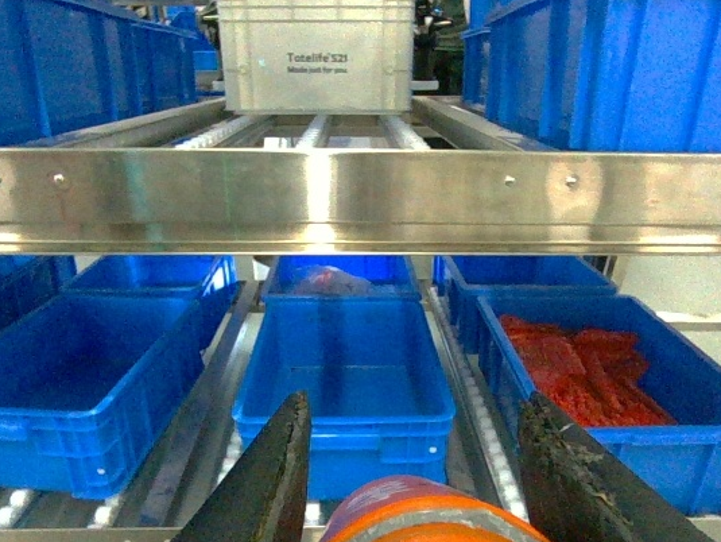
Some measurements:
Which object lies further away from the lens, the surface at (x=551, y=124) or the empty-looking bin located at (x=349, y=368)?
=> empty-looking bin located at (x=349, y=368)
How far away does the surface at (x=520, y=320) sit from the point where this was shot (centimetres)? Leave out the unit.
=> 114.6
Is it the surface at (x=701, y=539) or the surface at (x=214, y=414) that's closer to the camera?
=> surface at (x=701, y=539)
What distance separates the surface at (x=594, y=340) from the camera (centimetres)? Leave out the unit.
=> 109.8
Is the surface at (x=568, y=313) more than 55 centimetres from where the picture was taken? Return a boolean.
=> true
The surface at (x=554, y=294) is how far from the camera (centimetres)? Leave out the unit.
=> 115.3
